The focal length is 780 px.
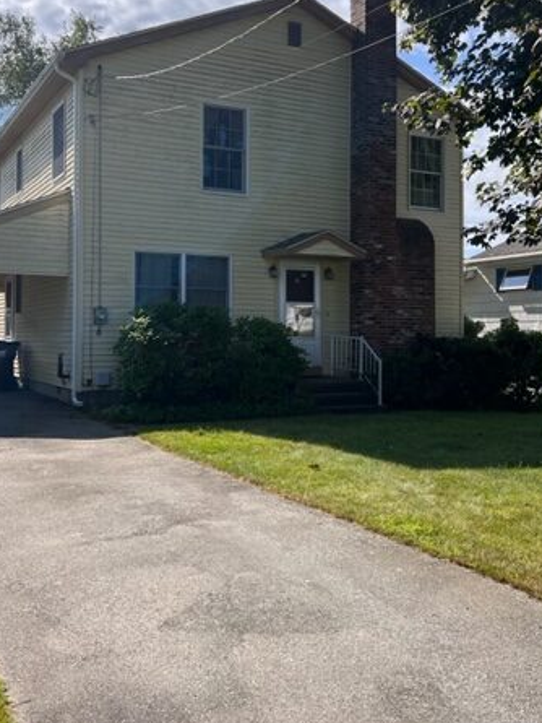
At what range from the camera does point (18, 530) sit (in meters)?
6.28

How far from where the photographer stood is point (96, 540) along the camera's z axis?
6018mm

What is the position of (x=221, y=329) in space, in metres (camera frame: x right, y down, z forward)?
(-0.85, -0.56, 13.40)

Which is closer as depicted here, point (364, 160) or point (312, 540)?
point (312, 540)

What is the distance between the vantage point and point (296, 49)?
15795 millimetres

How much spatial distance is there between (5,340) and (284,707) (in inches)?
659

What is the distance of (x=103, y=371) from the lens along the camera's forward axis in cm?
1407

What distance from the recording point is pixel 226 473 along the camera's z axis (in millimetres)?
8618

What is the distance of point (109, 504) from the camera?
7.15 metres

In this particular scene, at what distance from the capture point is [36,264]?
13.9 meters

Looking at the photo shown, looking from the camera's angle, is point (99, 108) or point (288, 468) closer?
point (288, 468)

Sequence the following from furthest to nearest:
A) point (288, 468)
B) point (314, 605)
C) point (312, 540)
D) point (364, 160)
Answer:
point (364, 160) → point (288, 468) → point (312, 540) → point (314, 605)

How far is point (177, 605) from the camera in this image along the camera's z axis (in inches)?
186

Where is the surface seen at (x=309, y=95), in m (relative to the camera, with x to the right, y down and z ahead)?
(0.79, -5.51, 15.97)

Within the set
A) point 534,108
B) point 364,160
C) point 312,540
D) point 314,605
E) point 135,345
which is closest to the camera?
point 314,605

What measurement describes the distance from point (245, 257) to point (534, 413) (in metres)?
6.34

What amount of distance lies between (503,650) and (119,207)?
11.5 m

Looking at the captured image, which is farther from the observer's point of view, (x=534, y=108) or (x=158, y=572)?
(x=534, y=108)

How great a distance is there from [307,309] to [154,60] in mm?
5722

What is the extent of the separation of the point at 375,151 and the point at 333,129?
1.06m

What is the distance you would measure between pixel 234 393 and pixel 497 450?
477 centimetres

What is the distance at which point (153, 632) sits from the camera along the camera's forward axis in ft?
14.2

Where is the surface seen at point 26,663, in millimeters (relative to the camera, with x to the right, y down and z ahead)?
(-1202, 1478, 3904)
